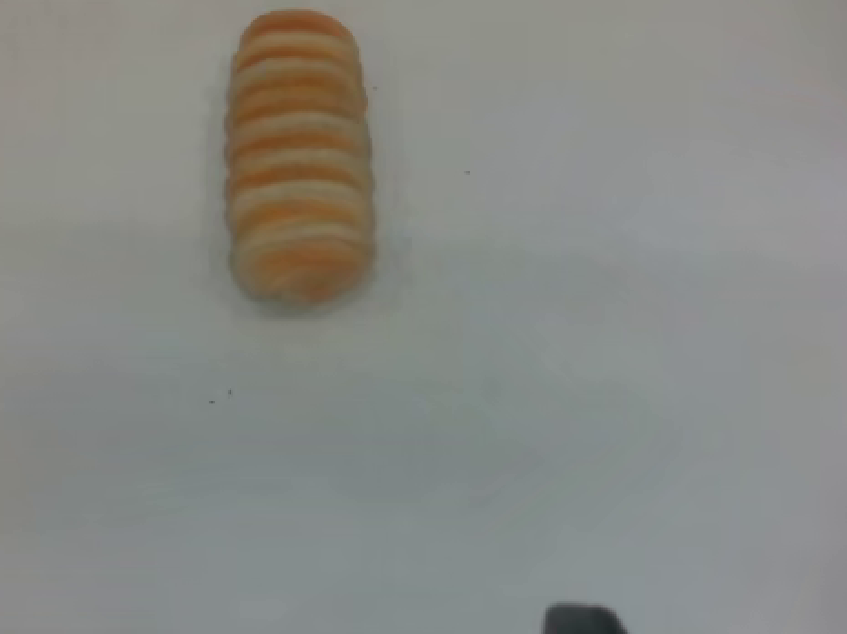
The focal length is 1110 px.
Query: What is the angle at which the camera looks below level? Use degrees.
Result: ~58 degrees.
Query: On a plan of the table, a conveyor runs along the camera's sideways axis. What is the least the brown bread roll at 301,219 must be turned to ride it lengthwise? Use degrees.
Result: ~86 degrees.
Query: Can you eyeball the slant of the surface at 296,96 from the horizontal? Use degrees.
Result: ~4 degrees.
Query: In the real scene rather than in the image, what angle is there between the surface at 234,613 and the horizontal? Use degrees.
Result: ~0 degrees.
